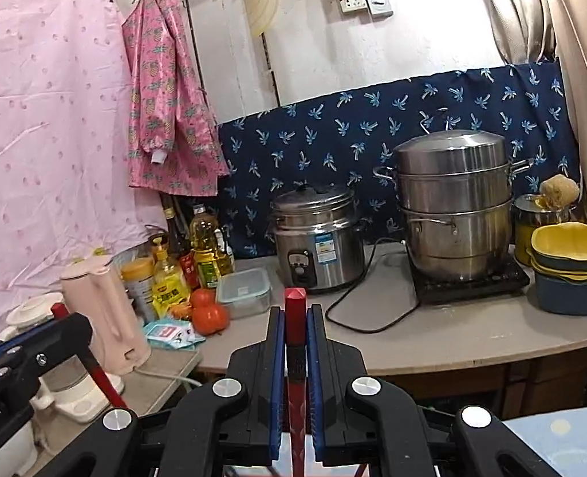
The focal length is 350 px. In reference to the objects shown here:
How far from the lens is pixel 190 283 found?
1106 mm

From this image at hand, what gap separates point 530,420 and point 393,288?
52.9 centimetres

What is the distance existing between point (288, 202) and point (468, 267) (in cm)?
47.6

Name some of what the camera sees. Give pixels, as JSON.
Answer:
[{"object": "dotted-cloth worktop", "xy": [580, 453]}]

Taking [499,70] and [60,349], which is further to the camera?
[499,70]

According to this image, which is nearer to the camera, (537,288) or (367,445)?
(367,445)

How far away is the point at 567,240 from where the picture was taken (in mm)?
654

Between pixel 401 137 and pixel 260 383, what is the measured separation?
1059 millimetres

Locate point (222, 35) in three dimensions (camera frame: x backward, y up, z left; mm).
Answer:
(-1167, 764, 271)

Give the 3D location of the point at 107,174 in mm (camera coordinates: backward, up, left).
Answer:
(-1023, 202, 599)

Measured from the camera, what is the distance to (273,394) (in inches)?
3.11

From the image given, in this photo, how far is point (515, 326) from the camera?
608 millimetres

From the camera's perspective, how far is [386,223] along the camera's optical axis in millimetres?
1170

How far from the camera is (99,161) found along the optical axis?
988 millimetres

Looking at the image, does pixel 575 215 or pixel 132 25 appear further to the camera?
pixel 132 25

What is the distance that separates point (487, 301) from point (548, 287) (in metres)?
0.162

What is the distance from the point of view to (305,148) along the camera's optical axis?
112.1cm

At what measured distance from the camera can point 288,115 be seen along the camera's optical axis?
3.597ft
